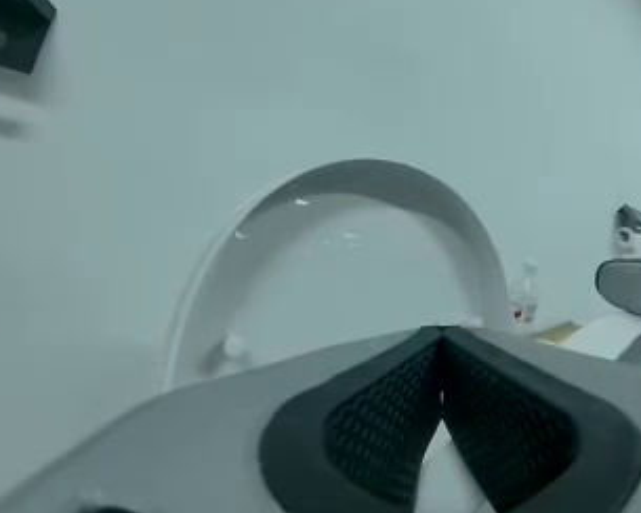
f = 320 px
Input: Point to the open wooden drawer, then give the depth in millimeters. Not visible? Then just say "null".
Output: null
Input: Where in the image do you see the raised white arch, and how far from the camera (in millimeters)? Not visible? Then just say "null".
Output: (354, 200), 295 millimeters
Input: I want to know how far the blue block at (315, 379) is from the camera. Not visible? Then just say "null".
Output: null
